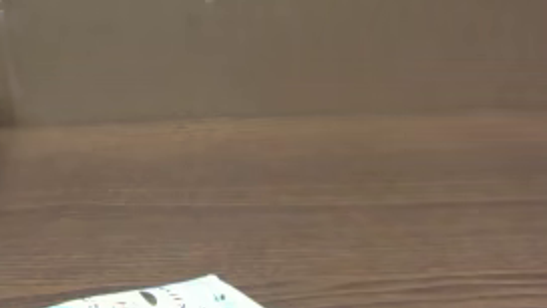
* **farther one between the spot at (332, 25) and the spot at (310, 286):** spot at (332, 25)
* **distance camera to the spot at (298, 19) (mm):** 597
* **the spot at (71, 15) distance to camera (mm):** 568
* **the spot at (312, 39) z distance from camera (mm):** 607
* **closer to camera (the spot at (367, 101) vs the spot at (240, 204)):** spot at (240, 204)
* **distance from the spot at (310, 286) to the spot at (312, 39) (mm):** 274
